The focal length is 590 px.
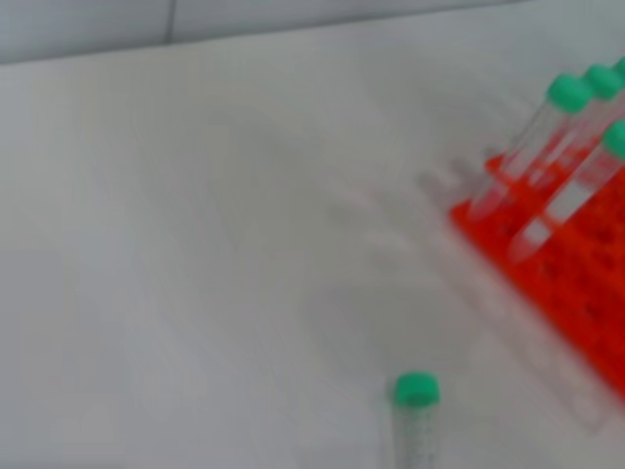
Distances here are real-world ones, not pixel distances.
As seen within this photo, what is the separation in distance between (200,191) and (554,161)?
21.1 centimetres

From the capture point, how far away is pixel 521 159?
0.341m

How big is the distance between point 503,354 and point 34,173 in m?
0.271

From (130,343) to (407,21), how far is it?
1.267 ft

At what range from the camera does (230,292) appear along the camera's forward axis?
0.305 metres

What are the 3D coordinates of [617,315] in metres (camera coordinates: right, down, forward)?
(0.189, 0.048, 0.365)

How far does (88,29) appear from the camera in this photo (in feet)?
1.239

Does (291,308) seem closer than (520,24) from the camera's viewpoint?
Yes

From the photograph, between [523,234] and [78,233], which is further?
[523,234]

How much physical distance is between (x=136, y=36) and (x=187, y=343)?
0.227 meters

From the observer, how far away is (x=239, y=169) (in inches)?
14.09

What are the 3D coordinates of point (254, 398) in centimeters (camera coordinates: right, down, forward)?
(-2.4, 7.5, 27.6)

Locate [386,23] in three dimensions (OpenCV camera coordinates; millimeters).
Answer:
(69, -183, 513)

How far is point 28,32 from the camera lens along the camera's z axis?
358mm

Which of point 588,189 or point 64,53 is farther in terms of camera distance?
point 64,53

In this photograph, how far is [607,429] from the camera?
12.96 inches

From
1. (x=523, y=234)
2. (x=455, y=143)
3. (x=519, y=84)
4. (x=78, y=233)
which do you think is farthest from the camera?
(x=519, y=84)

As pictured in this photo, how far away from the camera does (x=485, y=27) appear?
56.6 cm

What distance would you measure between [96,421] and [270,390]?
0.252ft

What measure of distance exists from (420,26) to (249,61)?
18.6cm

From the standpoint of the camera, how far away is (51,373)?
25.4 cm

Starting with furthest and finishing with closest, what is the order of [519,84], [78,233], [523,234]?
[519,84], [523,234], [78,233]

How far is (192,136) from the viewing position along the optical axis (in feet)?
1.187
